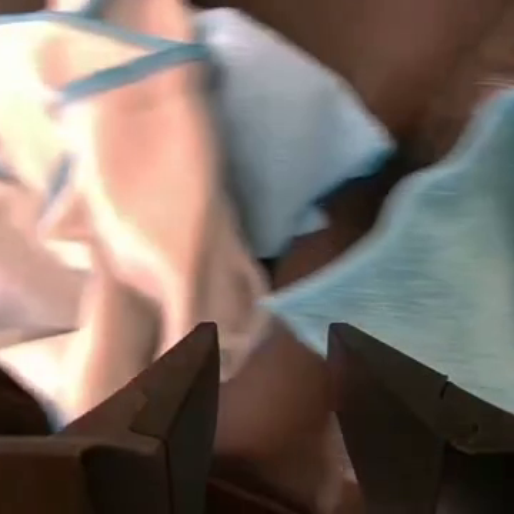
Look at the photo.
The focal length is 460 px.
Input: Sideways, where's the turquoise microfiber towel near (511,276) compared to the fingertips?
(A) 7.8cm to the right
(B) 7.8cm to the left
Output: (A) 7.8cm to the right
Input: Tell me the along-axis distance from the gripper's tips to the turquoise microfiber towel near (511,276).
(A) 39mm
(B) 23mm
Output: (A) 39mm
